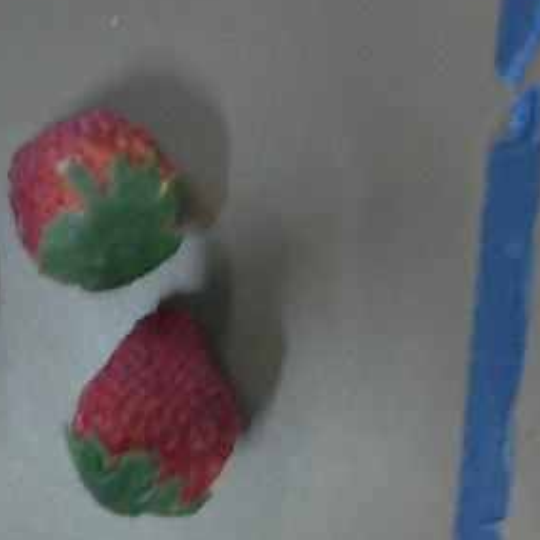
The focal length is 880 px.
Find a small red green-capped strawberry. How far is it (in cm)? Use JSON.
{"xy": [94, 183], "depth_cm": 15.4}
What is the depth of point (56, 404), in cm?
19.7
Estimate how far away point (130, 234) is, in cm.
15.8
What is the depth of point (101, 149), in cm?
15.5
